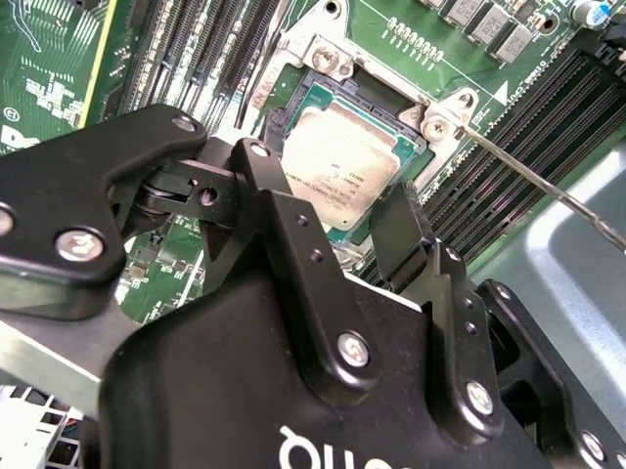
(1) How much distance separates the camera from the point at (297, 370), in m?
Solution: About 0.066 m from the camera.
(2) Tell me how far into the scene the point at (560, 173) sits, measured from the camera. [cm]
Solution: That's 15.3 cm.
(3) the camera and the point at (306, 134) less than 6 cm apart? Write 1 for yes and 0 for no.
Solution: 0
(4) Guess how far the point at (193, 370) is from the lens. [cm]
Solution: Around 5.7 cm.
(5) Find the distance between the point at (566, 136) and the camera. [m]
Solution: The depth is 0.143 m.
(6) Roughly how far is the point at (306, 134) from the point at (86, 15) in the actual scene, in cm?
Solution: It comes to 7.9 cm.
